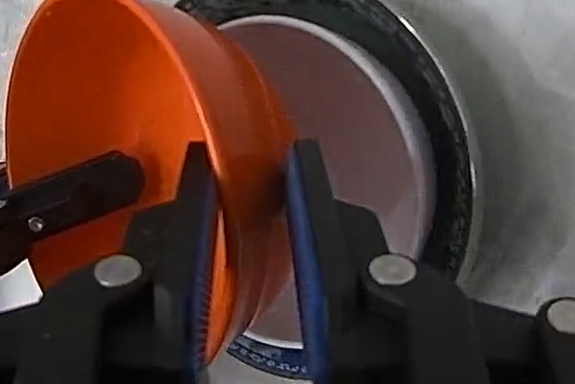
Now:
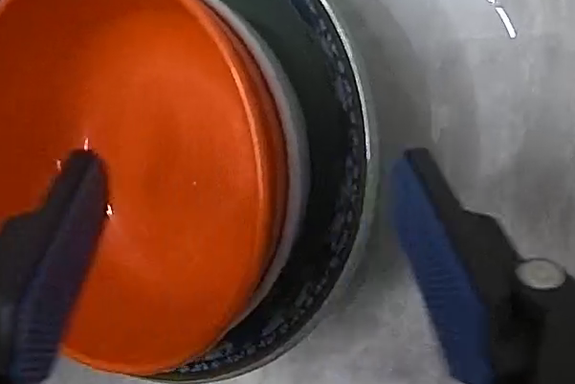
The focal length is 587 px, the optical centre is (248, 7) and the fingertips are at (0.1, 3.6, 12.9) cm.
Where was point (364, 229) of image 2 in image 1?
[474, 231]
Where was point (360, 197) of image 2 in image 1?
[469, 204]
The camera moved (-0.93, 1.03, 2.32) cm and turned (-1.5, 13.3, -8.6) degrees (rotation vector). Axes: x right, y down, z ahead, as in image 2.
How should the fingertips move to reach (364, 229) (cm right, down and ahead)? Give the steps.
Same point in image 1: (474, 231)
Lens distortion: too large to triangulate
Depth by eye ≈ 13.5 cm
Right of the camera ≈ 2.8 cm
Down from the camera ≈ 5.4 cm
Offset = (right, down, depth) - fingertips = (2.8, 5.4, 13.5) - (0.1, 3.6, 12.9) = (2.7, 1.8, 0.6) cm
Would the fingertips close on that exact spot? no
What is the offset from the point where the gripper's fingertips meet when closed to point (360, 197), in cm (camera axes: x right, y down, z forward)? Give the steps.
Same point in image 1: (469, 204)
Lens distortion: too large to triangulate
Depth by eye ≈ 13.5 cm
Right of the camera ≈ 2.7 cm
Down from the camera ≈ 4.6 cm
Offset = (right, down, depth) - fingertips = (2.7, 4.6, 13.5) - (0.1, 3.6, 12.9) = (2.6, 1.0, 0.6) cm
Would the fingertips close on that exact spot? maybe
